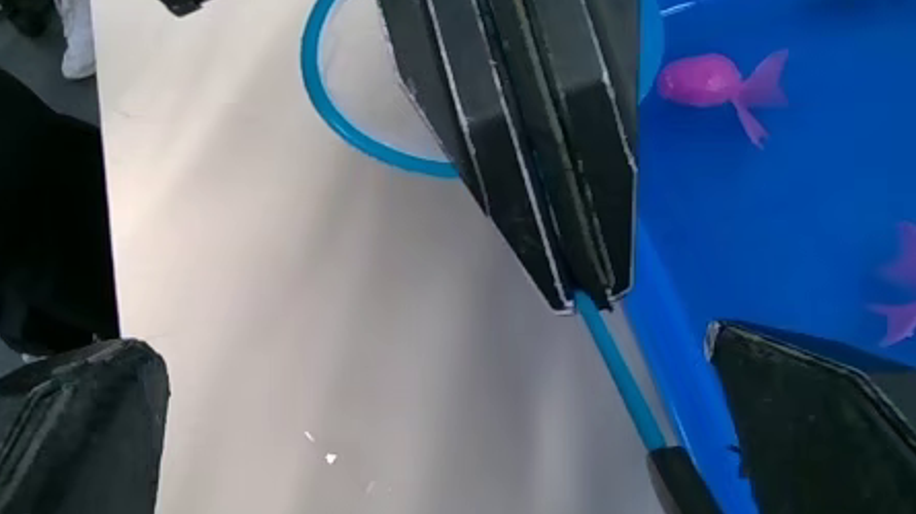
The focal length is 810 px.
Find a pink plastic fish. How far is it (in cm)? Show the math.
Pixel: (707, 81)
Edges: (694, 57), (785, 105)
Span in pixels = √((785 - 694)² + (105 - 57)²) = 103 px
True span ≈ 3.1 cm
Distance = focal length · true span / span in pixels = 810 · 3.1 / 103 = 24.4 cm
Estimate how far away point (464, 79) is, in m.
0.110
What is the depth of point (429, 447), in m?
0.239
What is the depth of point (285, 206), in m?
0.303
